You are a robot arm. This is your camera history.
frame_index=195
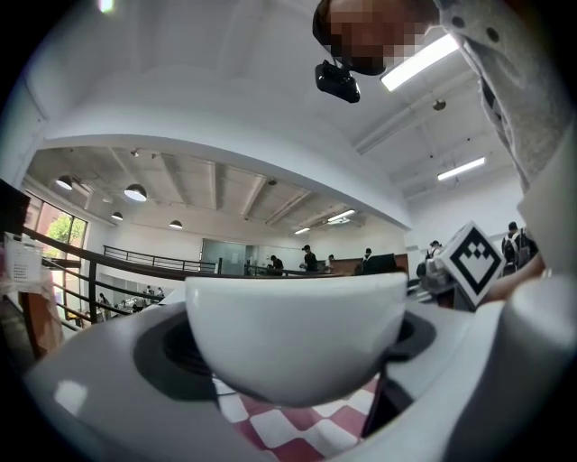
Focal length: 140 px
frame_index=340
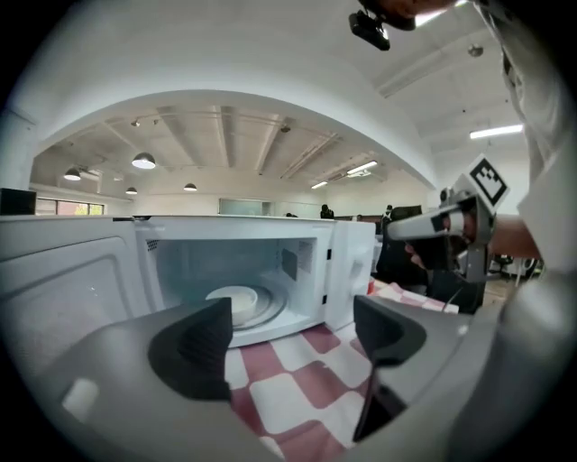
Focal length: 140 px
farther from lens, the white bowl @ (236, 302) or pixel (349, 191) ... pixel (349, 191)
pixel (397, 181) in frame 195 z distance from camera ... 3.2m
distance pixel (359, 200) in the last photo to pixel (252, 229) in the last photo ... 5.7m
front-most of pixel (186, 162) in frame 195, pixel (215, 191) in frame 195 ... pixel (186, 162) in frame 195
